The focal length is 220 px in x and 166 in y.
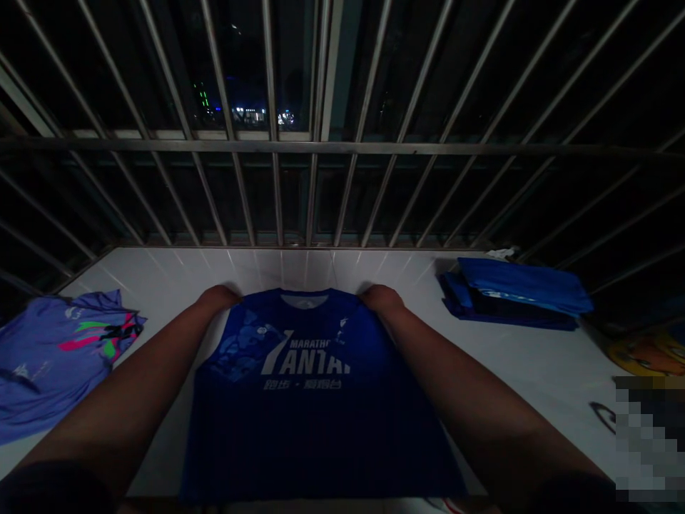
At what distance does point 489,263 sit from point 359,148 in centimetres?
52.5

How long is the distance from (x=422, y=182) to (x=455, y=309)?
1.497ft

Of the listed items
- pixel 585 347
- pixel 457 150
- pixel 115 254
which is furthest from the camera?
pixel 585 347

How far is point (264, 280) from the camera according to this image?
95.9cm

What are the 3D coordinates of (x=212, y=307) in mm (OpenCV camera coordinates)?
(-270, 140, 423)

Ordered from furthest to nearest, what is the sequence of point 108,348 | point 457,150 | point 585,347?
1. point 585,347
2. point 457,150
3. point 108,348

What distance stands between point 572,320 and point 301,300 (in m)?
0.673

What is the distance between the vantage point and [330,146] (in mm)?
517

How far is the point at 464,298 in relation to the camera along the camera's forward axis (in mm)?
649

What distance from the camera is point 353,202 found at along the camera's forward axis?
882 mm

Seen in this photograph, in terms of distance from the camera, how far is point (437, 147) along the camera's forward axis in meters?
0.569

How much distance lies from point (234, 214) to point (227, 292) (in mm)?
492

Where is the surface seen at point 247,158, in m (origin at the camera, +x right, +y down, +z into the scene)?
(-0.258, -0.352, 0.549)

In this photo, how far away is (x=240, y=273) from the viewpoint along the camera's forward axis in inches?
35.32

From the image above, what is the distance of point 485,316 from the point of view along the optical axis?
2.131ft

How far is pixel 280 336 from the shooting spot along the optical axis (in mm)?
504

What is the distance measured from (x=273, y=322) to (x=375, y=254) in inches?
20.89

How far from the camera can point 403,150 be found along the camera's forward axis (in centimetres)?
55.8

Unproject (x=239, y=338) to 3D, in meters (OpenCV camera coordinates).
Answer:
(-0.237, 0.247, 0.479)

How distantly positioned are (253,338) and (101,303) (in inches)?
16.88

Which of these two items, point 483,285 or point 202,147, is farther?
point 483,285

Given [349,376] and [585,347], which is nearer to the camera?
[349,376]

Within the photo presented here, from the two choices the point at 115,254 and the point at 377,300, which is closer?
the point at 377,300
